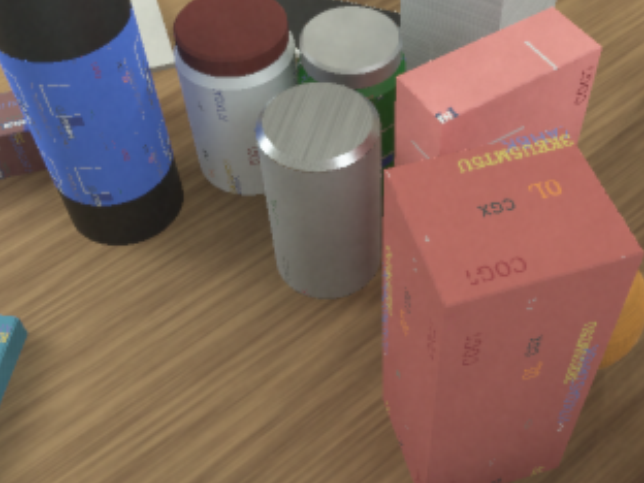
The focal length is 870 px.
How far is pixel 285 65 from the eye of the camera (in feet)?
1.728

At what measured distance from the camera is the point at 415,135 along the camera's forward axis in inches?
16.91

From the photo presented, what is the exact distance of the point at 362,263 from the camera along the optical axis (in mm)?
518

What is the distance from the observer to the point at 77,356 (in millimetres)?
524

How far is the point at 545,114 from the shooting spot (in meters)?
0.441

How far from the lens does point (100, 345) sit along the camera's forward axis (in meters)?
0.527

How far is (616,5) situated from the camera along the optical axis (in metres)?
0.702

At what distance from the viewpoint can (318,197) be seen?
0.460 m

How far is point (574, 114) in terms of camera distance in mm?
456
